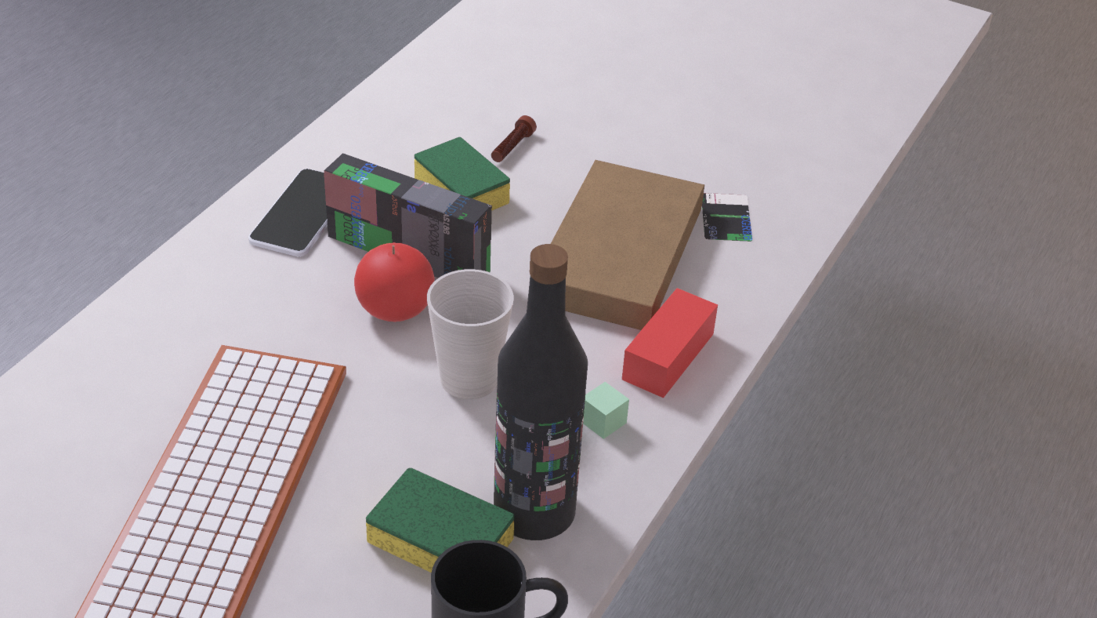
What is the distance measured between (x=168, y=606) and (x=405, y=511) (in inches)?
8.54

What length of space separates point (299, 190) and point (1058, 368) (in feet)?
4.834

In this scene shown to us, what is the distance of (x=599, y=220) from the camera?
1672 mm

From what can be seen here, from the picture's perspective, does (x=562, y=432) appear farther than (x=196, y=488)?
No

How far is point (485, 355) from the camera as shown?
1462 mm

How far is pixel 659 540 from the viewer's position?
2287 millimetres

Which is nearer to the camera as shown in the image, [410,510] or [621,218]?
[410,510]

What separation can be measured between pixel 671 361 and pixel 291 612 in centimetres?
44.5

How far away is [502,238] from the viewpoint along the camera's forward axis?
169.9cm

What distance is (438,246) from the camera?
1.613 metres

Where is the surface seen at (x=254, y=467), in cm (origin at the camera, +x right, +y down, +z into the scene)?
(-27.1, 14.6, 140.4)

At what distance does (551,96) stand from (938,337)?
105.4cm

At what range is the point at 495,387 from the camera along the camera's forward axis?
4.984ft

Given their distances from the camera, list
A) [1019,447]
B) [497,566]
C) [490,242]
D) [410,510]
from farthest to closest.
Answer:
1. [1019,447]
2. [490,242]
3. [410,510]
4. [497,566]

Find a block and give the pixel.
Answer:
(669, 343)

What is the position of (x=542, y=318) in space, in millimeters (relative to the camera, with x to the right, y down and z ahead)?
(-5, 7, 1228)

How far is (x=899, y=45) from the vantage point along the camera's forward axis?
2.047 meters

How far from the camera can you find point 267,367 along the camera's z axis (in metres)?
1.503
